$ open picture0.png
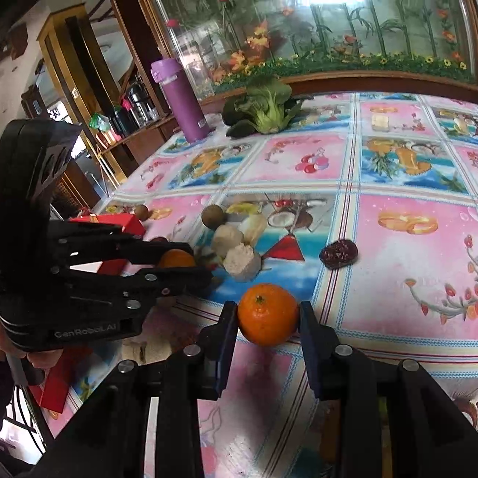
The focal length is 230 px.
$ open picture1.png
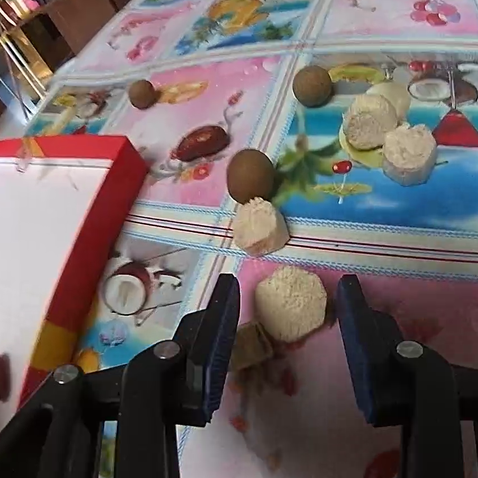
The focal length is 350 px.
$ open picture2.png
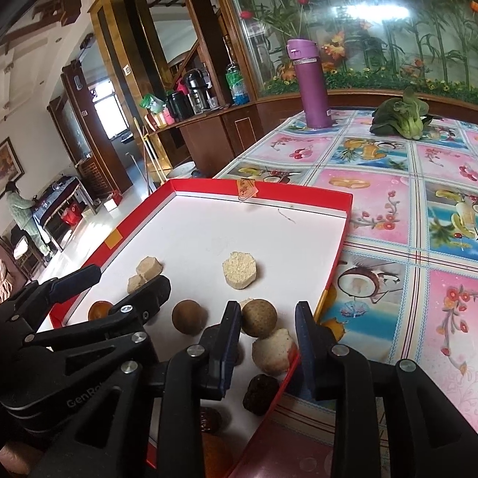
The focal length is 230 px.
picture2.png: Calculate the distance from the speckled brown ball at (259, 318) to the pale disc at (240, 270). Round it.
Going straight from the speckled brown ball at (259, 318) to the pale disc at (240, 270) covers 6 cm.
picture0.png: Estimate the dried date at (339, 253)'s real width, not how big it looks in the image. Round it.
The breadth of the dried date at (339, 253) is about 2 cm.
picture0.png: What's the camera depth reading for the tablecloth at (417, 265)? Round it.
The range from the camera to the tablecloth at (417, 265) is 13 cm.
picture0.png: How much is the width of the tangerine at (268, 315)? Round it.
To fit around the tangerine at (268, 315), the fingers should spread 3 cm.
